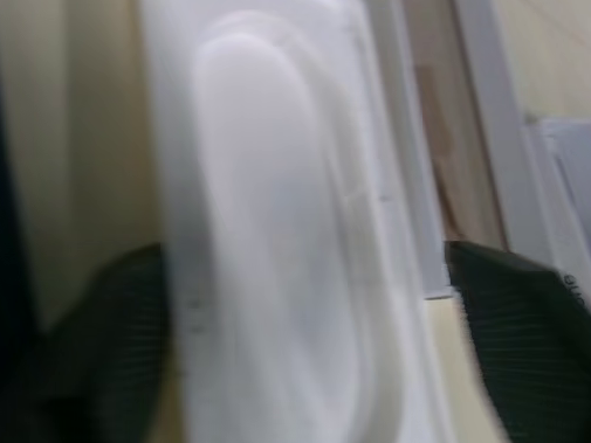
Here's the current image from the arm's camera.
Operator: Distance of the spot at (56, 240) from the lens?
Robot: 8.9 cm.
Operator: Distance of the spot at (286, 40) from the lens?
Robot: 14.7 cm.
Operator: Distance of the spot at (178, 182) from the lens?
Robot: 10.3 cm.
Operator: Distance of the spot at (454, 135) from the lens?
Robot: 21.9 cm.
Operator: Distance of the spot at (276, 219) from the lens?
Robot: 12.7 cm.
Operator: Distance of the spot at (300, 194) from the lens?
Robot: 13.6 cm.
